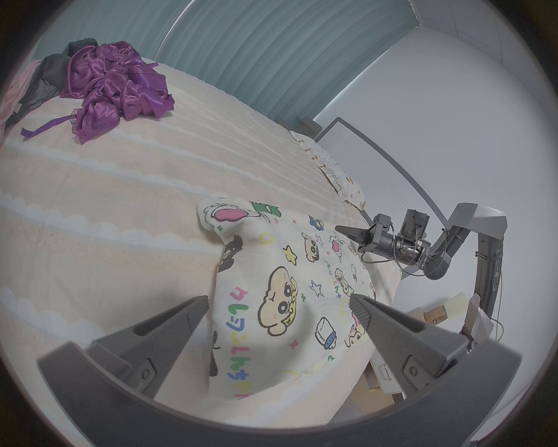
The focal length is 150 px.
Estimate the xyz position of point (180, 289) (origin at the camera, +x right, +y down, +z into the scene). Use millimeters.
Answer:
(-74, 50, 97)

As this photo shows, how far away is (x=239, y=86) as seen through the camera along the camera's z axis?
1002mm

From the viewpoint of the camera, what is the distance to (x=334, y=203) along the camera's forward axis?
1.923 ft

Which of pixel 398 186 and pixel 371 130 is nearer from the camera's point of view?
pixel 398 186

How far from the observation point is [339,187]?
785 millimetres

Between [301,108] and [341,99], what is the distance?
0.452 m

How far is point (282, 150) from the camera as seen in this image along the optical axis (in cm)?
57.7

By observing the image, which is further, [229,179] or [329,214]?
[329,214]

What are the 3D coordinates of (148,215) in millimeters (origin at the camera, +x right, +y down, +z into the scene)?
(-120, -7, 112)

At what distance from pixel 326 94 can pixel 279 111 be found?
0.573m

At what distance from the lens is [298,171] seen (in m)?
0.533

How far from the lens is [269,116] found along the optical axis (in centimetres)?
139.7

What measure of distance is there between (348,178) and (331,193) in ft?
0.875

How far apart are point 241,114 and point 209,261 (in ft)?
2.387

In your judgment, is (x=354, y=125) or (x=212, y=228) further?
(x=354, y=125)

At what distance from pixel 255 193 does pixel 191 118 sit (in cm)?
25.1

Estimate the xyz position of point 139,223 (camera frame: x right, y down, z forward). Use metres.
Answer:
(-0.121, 0.000, 0.102)

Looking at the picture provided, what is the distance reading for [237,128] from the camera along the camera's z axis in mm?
406

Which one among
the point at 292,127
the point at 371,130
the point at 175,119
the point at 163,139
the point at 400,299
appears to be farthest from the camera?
the point at 292,127

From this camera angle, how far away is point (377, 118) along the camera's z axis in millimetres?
1002

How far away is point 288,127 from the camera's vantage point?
1.469 m

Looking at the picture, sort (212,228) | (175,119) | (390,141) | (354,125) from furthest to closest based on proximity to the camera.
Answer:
(354,125), (390,141), (175,119), (212,228)

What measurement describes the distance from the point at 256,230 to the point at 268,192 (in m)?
0.184
